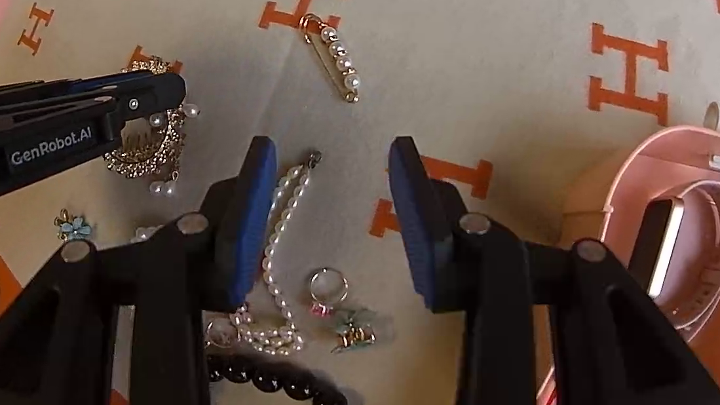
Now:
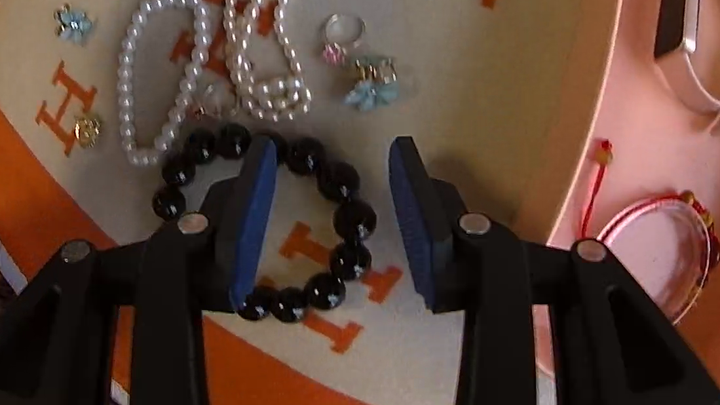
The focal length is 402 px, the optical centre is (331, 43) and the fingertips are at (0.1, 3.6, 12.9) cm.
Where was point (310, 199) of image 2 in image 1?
out of view
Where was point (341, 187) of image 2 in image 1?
out of view
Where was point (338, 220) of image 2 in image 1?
out of view
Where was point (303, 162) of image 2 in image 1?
[299, 391]
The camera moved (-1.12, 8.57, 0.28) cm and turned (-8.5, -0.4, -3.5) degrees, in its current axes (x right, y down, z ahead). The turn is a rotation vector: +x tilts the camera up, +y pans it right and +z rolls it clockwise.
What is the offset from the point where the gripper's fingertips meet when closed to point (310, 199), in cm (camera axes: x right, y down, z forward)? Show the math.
Same point in image 1: out of view, so can't triangulate
Depth ≈ 14.6 cm
Right of the camera ≈ -0.8 cm
Down from the camera ≈ 6.0 cm
From the fingertips = (right, down, depth) − fingertips = (-0.8, 6.0, 14.6) − (0.1, 3.6, 12.9) = (-0.9, 2.4, 1.7) cm
Would closing now pinch that exact spot? no
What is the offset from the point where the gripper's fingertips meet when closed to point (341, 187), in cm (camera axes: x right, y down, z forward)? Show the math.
Same point in image 1: out of view, so can't triangulate
Depth ≈ 13.3 cm
Right of the camera ≈ 0.4 cm
Down from the camera ≈ 5.0 cm
From the fingertips = (right, down, depth) − fingertips = (0.4, 5.0, 13.3) − (0.1, 3.6, 12.9) = (0.3, 1.4, 0.4) cm
Would closing now pinch that exact spot? maybe
